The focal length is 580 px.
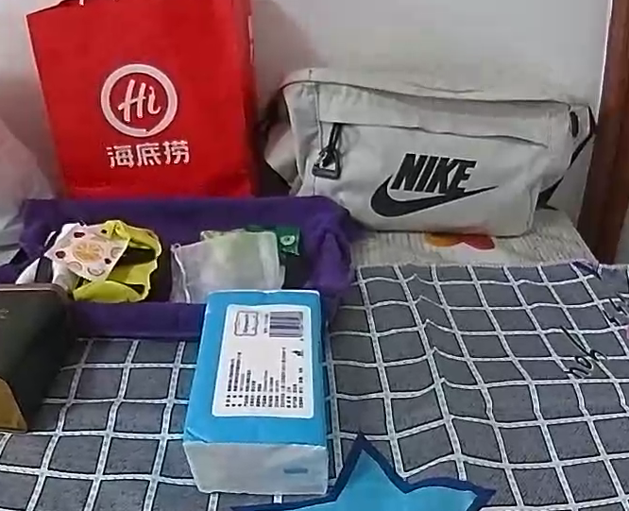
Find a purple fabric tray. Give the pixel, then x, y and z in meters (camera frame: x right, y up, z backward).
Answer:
[323, 268], at (0.009, -0.012, -0.553)

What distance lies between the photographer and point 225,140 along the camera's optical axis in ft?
2.071

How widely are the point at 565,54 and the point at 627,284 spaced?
32.8 centimetres

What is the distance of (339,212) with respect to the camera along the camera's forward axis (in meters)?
0.614

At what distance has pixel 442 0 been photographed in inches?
26.75

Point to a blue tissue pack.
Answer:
(264, 391)

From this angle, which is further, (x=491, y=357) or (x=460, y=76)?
(x=460, y=76)

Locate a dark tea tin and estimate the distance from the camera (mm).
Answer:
(1, 355), 382 mm

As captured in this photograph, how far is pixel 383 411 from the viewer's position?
1.408 feet

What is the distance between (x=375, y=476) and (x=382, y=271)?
0.253m

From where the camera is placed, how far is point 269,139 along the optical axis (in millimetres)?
683

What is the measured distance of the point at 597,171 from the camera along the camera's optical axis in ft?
2.554

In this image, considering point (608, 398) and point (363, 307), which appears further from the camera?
point (363, 307)

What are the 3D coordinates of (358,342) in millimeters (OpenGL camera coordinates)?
(38, -74, -499)

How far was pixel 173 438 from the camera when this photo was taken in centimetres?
40.1

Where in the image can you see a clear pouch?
(229, 258)

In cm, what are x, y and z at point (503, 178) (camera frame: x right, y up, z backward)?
(21.5, 9.2, -63.4)

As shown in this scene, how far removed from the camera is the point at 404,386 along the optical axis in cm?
45.1

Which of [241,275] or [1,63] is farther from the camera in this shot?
[1,63]

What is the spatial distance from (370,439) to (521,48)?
565 mm

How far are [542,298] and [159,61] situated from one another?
464 mm
